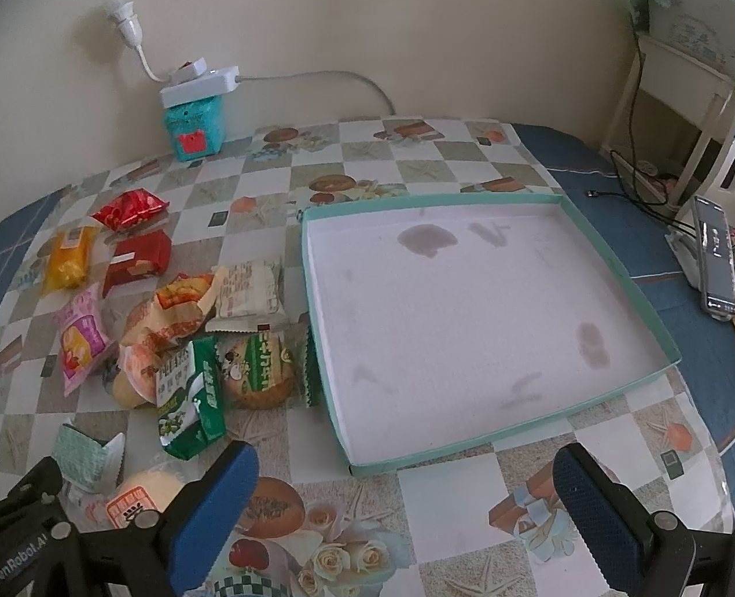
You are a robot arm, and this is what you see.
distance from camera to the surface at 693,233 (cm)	35
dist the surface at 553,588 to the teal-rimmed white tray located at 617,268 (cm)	29
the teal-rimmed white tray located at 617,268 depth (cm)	29
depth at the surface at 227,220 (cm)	35
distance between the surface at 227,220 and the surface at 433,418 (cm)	29
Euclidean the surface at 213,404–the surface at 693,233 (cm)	61
